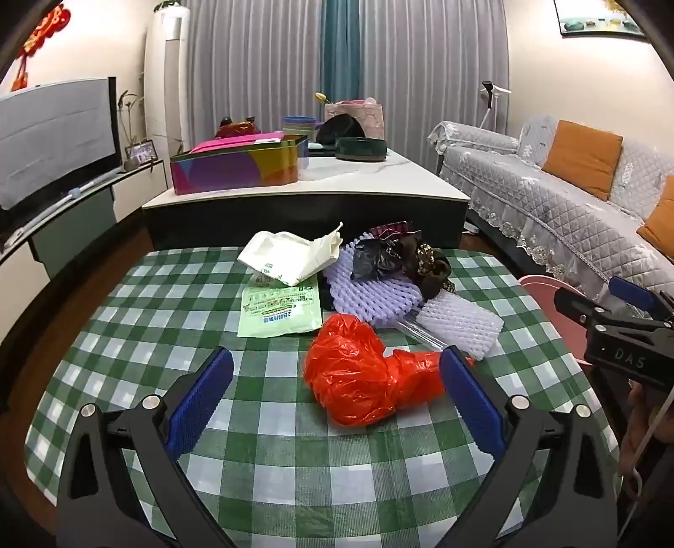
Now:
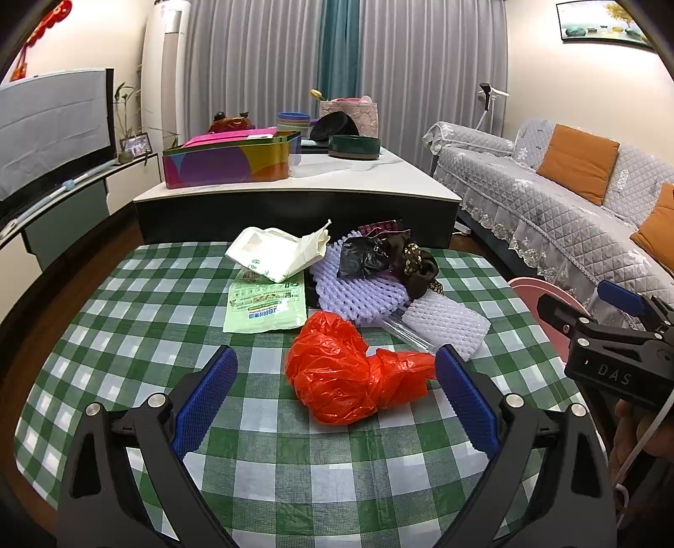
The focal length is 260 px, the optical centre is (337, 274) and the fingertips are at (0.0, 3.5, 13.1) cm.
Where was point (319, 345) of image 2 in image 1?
[337, 348]
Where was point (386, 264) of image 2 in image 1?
[399, 266]
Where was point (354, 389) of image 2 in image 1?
[373, 390]
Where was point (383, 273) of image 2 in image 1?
[396, 274]
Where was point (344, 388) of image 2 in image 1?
[363, 389]
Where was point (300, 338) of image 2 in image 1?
[319, 341]
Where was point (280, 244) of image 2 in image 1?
[293, 248]
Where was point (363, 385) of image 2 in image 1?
[382, 385]
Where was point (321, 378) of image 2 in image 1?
[340, 380]
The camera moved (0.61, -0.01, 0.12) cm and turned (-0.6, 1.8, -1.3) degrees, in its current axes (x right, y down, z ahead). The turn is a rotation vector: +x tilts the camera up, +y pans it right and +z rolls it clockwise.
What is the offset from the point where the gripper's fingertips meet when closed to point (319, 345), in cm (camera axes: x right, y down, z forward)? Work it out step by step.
Same point in image 1: (337, 348)
Lens distortion: small
Corrected for the turn = (337, 348) rotated by (0.6, -1.8, 1.3) degrees = (327, 345)
Disparity in x = 327 - 319 = 8 px, too small to triangulate
Depth by eye ≈ 17.6 cm
Right of the camera = (x - centre x) × depth / focal length = (319 - 337) × 17.6 / 260 = -1.2 cm
Down from the camera = (y - centre y) × depth / focal length = (345 - 274) × 17.6 / 260 = 4.8 cm
Offset = (right, down, depth) - fingertips = (-1.2, 4.8, 17.6) - (0.0, 3.5, 13.1) = (-1.2, 1.3, 4.5) cm
Between the fingers? no
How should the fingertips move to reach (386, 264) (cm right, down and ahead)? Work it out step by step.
Same point in image 1: (399, 266)
Lens distortion: small
Corrected for the turn = (399, 266) rotated by (0.6, -1.8, 1.3) degrees = (391, 265)
Disparity in x = 391 - 386 = 5 px, too small to triangulate
Depth by eye ≈ 29.7 cm
Right of the camera = (x - centre x) × depth / focal length = (386 - 337) × 29.7 / 260 = 5.6 cm
Down from the camera = (y - centre y) × depth / focal length = (264 - 274) × 29.7 / 260 = -1.1 cm
Offset = (right, down, depth) - fingertips = (5.6, -1.1, 29.7) - (0.0, 3.5, 13.1) = (5.6, -4.6, 16.6) cm
Between the fingers? no
